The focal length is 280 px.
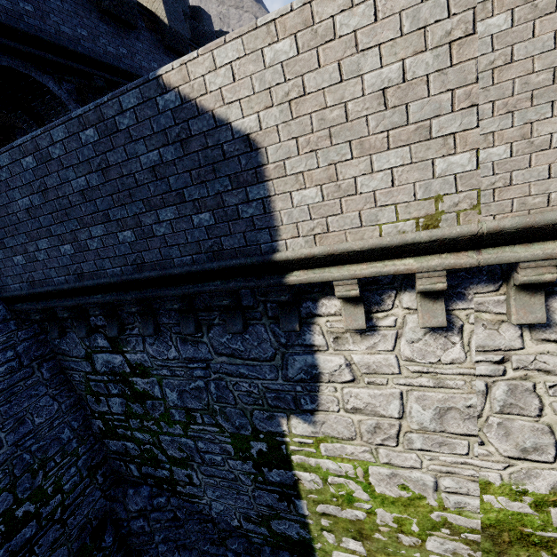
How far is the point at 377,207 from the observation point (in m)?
3.18

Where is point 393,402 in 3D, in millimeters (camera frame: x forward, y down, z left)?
(4523, 1979, -1838)

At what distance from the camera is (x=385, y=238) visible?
3221 millimetres

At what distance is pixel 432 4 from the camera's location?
249 centimetres

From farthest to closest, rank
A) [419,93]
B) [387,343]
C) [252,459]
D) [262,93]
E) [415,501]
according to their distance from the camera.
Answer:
[252,459], [415,501], [387,343], [262,93], [419,93]

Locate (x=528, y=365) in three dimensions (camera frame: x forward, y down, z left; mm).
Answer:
(3681, 1126, -3230)

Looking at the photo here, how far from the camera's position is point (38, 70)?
7628 millimetres

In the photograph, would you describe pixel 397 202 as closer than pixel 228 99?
Yes

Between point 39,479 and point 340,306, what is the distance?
837 cm

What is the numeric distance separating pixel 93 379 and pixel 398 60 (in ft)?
28.5

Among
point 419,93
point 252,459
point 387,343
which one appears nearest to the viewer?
point 419,93

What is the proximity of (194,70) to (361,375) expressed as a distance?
4772 millimetres

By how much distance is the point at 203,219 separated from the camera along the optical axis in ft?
13.0

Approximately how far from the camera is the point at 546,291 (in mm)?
3342

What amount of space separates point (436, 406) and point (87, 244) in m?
6.25

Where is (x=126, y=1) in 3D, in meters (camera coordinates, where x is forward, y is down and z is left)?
(9.54, -9.29, 5.09)

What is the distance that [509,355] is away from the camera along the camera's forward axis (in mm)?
3716

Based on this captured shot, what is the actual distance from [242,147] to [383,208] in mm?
1815

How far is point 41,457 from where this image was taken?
6879 mm

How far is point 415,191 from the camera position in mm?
3005

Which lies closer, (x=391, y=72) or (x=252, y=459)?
(x=391, y=72)

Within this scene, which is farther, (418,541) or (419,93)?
(418,541)

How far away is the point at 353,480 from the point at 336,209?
512 centimetres
